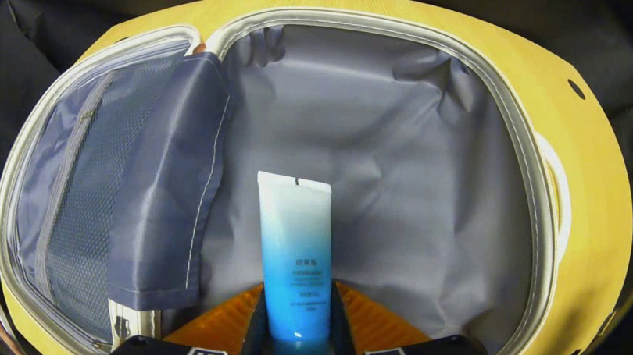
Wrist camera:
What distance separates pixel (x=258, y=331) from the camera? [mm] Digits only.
92
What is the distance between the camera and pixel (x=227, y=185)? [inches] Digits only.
6.3
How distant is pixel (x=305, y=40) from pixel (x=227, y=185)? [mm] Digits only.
153
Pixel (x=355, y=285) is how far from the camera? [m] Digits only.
0.144
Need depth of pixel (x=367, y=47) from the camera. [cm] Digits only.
18.5
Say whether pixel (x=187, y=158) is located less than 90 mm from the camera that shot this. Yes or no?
No
